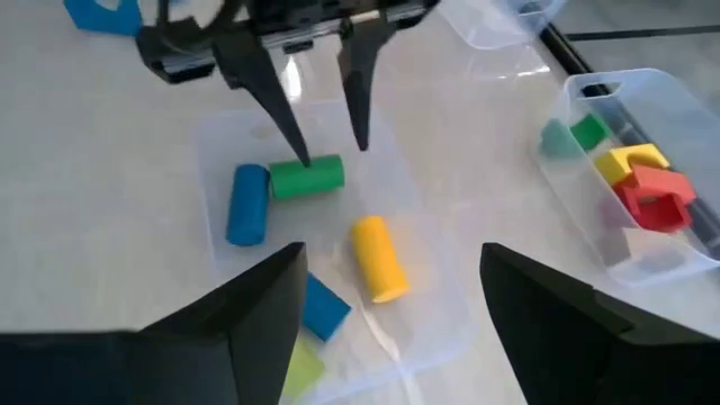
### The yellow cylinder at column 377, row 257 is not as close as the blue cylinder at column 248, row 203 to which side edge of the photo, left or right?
left

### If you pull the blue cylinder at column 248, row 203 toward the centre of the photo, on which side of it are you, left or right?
right

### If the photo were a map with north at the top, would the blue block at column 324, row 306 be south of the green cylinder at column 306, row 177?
yes

